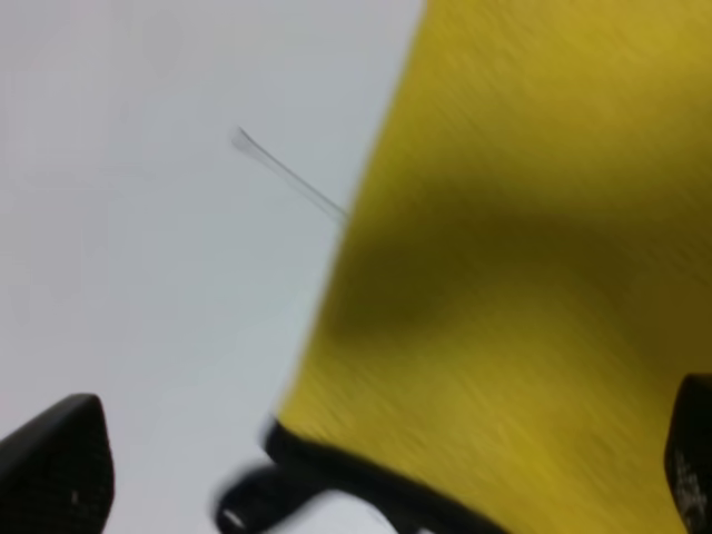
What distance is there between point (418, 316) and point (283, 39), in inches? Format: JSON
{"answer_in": 3.6}
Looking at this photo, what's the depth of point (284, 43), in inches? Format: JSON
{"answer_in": 7.9}
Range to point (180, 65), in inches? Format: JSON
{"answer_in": 8.6}
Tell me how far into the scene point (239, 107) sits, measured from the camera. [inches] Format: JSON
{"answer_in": 8.2}
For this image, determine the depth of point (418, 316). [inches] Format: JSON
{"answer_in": 7.2}
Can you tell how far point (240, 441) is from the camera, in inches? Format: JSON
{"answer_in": 8.4}
